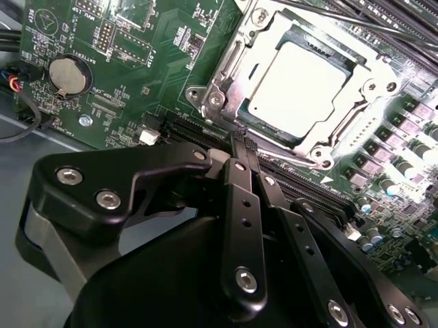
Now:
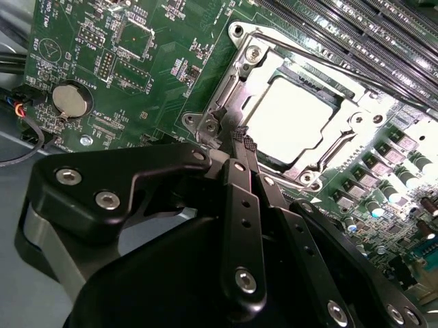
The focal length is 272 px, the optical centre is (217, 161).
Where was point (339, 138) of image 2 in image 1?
[351, 109]
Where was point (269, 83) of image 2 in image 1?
[277, 48]
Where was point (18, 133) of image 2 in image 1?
[14, 113]
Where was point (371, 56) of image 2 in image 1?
[384, 17]
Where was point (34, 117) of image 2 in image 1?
[31, 96]
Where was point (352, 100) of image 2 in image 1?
[364, 65]
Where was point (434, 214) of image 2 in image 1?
out of view
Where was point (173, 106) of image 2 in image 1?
[176, 79]
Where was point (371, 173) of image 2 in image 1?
[385, 147]
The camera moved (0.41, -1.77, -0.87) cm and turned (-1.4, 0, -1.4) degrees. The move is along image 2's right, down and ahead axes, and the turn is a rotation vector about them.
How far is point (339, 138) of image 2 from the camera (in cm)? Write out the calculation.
Match in image 1: (351, 109)
Lens distortion: small
With the camera's turn undone = (351, 109) rotated by (1.4, 0, 1.4) degrees = (353, 105)
Shift in y = 105 − 138 = -33 px
Pixels from centre = 105 − 161 = -56 px
Depth = (focal length × move down − pixels from centre × move ahead) / shift = (272 × (-1.77) − (-56) × (-0.87)) / (-33) = (-481.44 − 48.72) / (-33) = -530.16 / (-33) = 16.1 cm
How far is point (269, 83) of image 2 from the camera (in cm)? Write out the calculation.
Match in image 1: (277, 48)
Lens distortion: small
With the camera's turn undone = (277, 48) rotated by (1.4, 0, 1.4) degrees = (280, 42)
Shift in y = 42 − 83 = -41 px
Pixels from centre = 42 − 161 = -119 px
Depth = (focal length × move down − pixels from centre × move ahead) / shift = (272 × (-1.77) − (-119) × (-0.87)) / (-41) = (-481.44 − 103.53) / (-41) = -584.97 / (-41) = 14.3 cm
